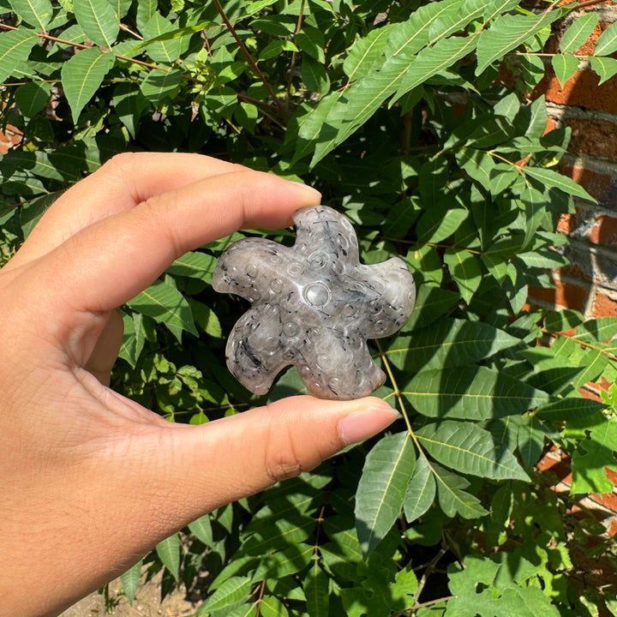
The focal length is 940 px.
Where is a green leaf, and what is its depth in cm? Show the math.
Position in the image: (471, 393)
Edges: (404, 392), (547, 397)
Size in pixels = √((547 - 404)² + (397 - 392)²) = 143 px
Real size ≈ 7.5 cm
Depth = focal length × real size / size in pixels = 940 × 7.5 / 143 = 49.3 cm
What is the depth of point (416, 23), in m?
0.437
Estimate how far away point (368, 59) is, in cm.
46.1
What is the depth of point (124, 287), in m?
0.431
